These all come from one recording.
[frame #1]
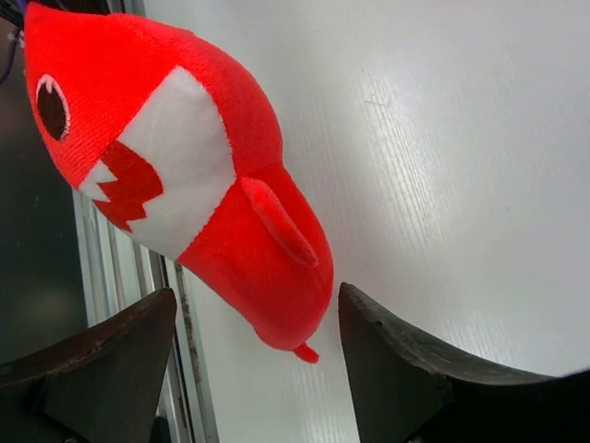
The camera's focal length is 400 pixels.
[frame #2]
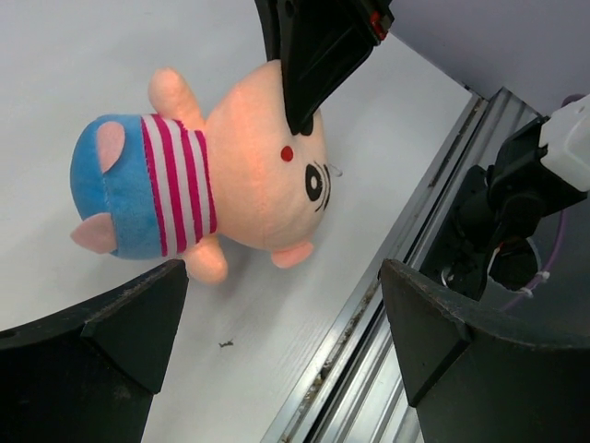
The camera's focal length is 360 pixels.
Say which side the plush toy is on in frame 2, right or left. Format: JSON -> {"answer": "left"}
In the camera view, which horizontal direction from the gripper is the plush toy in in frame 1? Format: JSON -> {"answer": "left"}
